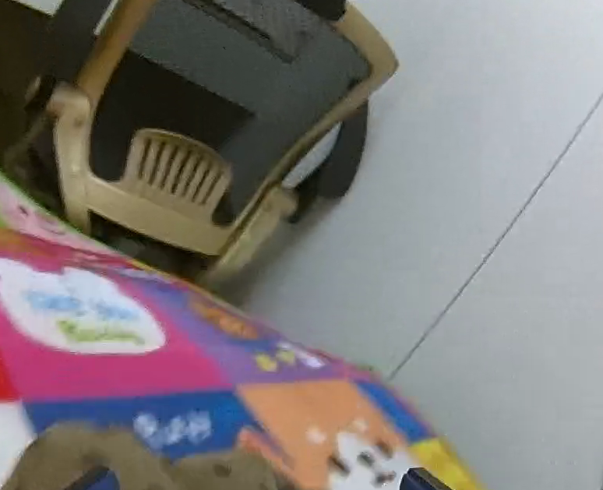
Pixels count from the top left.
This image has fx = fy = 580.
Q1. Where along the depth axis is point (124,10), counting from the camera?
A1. Approximately 31.6 in.

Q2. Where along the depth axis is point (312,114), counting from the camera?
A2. Approximately 40.5 in.

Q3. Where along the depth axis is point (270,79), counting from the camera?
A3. Approximately 37.5 in.

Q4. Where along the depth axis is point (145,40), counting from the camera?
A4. Approximately 33.1 in.

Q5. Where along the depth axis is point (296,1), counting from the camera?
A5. Approximately 32.6 in.

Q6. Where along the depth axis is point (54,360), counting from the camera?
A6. Approximately 13.1 in.

